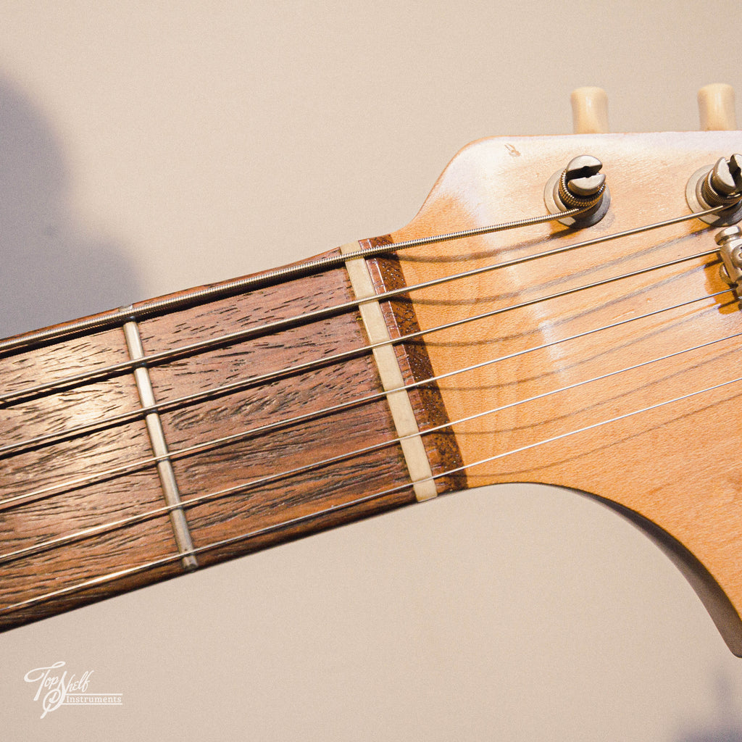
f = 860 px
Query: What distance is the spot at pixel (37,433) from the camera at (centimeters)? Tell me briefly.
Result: Estimated at 14.1 centimetres.
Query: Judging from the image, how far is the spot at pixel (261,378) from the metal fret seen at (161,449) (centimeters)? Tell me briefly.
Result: 2.0 centimetres
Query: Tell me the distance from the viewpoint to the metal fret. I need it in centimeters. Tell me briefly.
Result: Estimated at 14.2 centimetres.
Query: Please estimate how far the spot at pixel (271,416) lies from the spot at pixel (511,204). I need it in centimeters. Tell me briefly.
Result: It comes to 5.7 centimetres.
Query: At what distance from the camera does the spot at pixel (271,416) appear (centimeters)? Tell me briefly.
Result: 14.5 centimetres, roughly.
